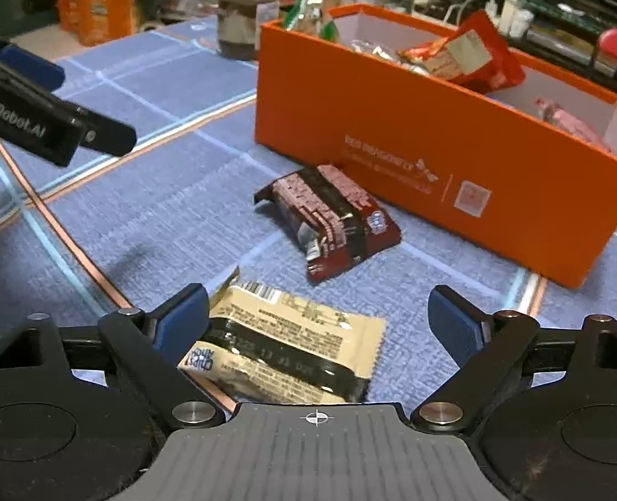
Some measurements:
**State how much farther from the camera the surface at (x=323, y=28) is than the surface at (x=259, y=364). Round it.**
5 in behind.

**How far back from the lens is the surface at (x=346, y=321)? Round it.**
8 in or so.

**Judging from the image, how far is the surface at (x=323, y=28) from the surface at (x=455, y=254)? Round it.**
roughly 8 in

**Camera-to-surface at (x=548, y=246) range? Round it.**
Close to 10 in.

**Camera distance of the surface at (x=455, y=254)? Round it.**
Roughly 11 in.

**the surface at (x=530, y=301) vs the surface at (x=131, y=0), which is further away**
The surface at (x=131, y=0).

